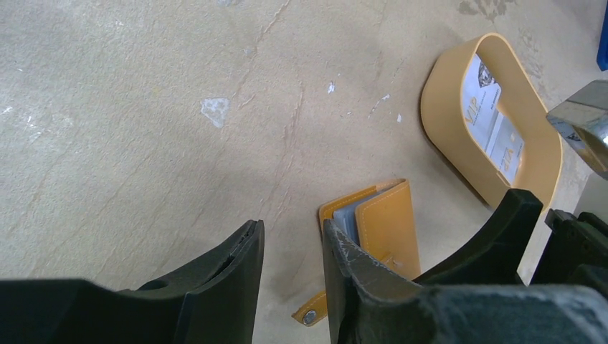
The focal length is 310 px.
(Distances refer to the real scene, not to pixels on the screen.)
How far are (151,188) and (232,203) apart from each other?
1.75 inches

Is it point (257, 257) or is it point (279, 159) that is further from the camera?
point (279, 159)

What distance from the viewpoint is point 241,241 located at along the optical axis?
11.0cm

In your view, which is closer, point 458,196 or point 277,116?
point 277,116

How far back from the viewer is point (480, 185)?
291 millimetres

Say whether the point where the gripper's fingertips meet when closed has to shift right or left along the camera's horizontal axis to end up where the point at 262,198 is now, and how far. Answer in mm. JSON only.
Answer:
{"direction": "left", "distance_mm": 21}

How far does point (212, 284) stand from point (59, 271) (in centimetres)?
11.6

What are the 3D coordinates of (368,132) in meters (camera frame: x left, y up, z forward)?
(-0.046, 0.032, 0.238)

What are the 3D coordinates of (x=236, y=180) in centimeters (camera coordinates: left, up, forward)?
(4.3, -0.4, 18.4)

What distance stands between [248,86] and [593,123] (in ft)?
0.538

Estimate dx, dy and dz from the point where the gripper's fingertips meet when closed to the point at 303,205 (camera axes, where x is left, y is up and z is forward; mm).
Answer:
(-4, 5, 60)

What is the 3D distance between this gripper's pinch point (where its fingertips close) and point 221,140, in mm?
69

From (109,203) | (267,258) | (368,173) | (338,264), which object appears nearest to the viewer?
(338,264)

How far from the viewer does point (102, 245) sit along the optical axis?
0.488 ft

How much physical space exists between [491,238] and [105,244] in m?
0.200

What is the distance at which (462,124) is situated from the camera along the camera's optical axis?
23.2 centimetres

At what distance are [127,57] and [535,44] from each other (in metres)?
0.452

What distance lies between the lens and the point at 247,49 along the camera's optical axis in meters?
0.185

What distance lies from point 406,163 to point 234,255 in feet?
0.651

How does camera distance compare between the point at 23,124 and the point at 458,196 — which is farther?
the point at 458,196

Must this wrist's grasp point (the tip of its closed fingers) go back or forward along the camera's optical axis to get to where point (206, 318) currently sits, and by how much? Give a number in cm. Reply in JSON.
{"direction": "back", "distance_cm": 8.3}

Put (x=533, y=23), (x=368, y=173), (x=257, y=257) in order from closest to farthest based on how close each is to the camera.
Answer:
(x=257, y=257)
(x=368, y=173)
(x=533, y=23)

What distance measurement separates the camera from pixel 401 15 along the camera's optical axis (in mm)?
254

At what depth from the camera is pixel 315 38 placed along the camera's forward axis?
21.0 cm

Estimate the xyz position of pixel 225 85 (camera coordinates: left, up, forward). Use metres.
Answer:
(0.048, 0.052, 0.179)

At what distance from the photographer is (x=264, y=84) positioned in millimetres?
192

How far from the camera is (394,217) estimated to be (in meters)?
0.227
